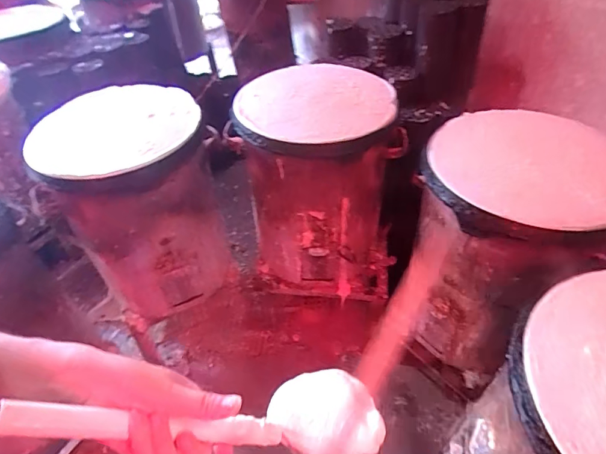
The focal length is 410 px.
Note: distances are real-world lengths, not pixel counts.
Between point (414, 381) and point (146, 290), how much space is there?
845 mm

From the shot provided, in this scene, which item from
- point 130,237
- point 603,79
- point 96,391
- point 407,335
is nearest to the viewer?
point 96,391

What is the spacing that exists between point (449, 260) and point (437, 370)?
0.491 m

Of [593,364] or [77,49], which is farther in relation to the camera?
[77,49]

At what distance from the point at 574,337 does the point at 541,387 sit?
86 mm

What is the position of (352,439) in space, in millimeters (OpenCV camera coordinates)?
(47, 201, 389)

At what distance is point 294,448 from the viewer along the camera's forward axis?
399 mm

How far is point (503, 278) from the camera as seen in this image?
2.528 ft

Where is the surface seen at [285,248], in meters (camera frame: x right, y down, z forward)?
(-0.047, 0.056, 1.099)

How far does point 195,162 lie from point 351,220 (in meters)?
0.402

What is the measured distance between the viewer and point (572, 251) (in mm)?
694

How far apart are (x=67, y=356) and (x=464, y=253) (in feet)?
2.239

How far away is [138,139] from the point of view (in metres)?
0.888

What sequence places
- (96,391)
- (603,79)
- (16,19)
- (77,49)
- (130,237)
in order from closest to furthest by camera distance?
(96,391) < (130,237) < (603,79) < (77,49) < (16,19)

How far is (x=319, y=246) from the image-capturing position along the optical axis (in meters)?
1.055

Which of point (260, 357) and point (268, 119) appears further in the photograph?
point (260, 357)

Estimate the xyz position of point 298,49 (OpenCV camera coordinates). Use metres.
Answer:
(-0.028, -1.019, 2.354)

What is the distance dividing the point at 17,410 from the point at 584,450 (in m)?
0.526

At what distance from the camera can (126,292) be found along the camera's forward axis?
1.046 meters

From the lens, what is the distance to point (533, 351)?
20.44 inches

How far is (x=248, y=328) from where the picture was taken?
1.443 m

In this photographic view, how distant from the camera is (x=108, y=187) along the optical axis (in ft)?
2.768

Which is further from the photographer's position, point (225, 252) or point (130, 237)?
point (225, 252)
